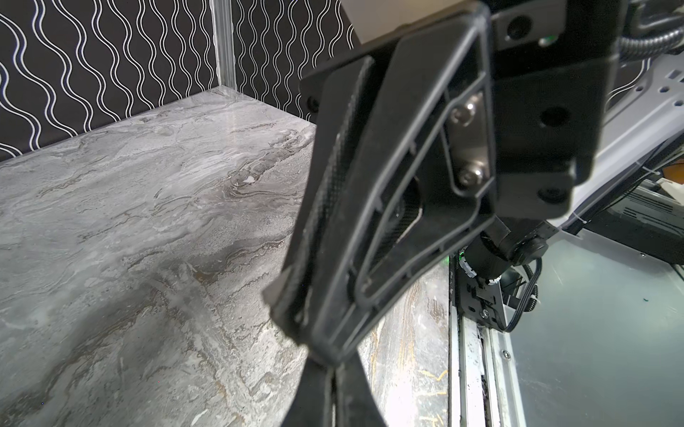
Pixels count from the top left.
I'd like the distance from the camera to point x=95, y=177. 38.7 centimeters
Tell me how far it is between point x=95, y=177 and point x=223, y=205. 20.5 centimeters
depth of point x=129, y=29 49.1 centimeters
